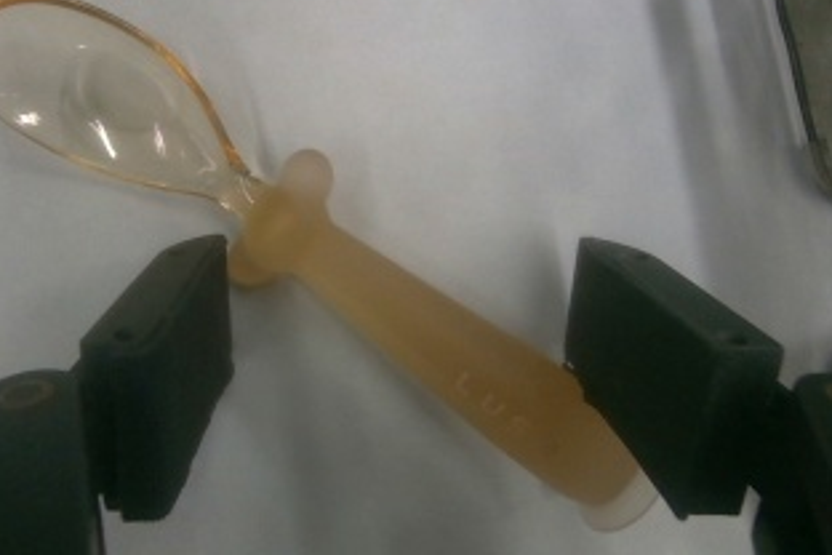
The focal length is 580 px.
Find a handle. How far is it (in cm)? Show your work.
Pixel: (513, 393)
Edges: (258, 200), (602, 503)
Span in the image = √((602 - 258)² + (503 - 200)²) = 458 px
Real span ≈ 7.2 cm
Distance = focal length × real span / span in the image = 580 × 7.2 / 458 = 9.1 cm
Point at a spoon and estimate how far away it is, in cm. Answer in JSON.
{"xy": [78, 81], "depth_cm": 10.5}
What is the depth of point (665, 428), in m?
0.070
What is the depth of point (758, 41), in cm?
11.4
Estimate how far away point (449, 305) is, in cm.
10.1
